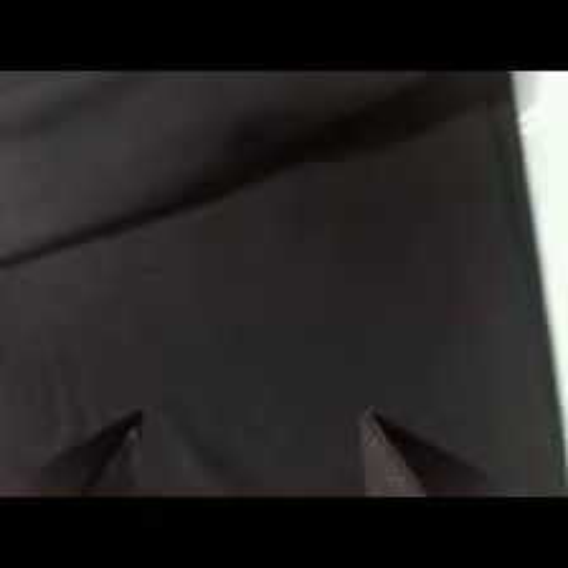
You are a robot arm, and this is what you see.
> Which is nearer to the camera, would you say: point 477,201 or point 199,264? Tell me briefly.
The nearer one is point 477,201.
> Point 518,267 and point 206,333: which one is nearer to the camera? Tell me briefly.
Looks like point 518,267.
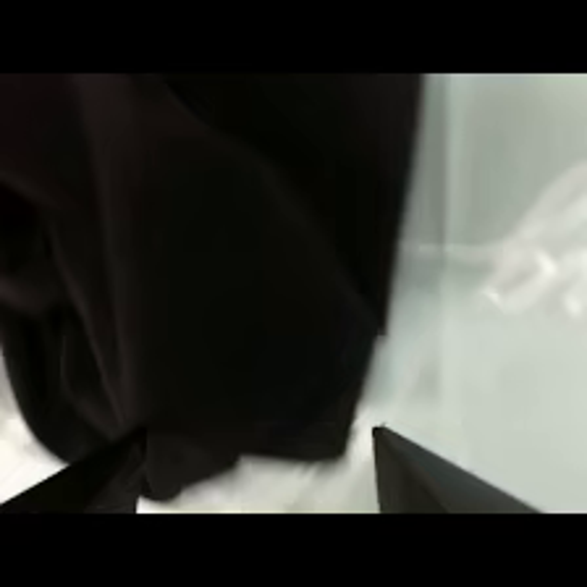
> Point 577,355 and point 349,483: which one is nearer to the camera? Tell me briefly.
Looks like point 577,355.
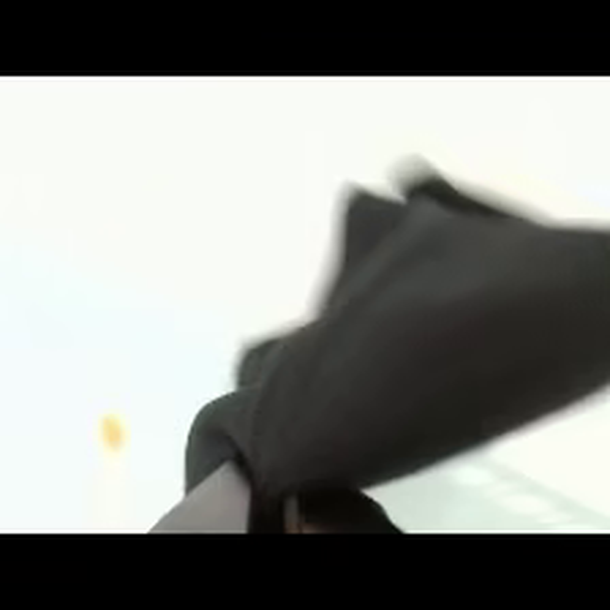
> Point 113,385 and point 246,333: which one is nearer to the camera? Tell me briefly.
Looks like point 246,333.
